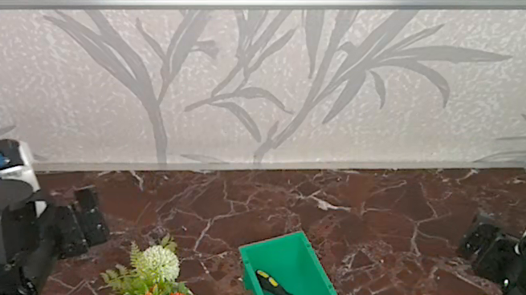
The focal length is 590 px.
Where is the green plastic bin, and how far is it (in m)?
(288, 284), 1.053 m
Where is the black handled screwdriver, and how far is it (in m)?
(271, 283), 1.029 m
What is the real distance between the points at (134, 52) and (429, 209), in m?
0.64
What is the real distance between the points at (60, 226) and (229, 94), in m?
0.58
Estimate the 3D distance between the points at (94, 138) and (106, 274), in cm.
41.0
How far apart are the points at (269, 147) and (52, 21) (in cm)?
48.9
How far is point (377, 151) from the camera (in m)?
1.27
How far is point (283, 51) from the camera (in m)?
1.08
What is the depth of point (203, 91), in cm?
114.1
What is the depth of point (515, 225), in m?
1.15
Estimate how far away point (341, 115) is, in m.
1.19
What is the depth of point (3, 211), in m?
0.51
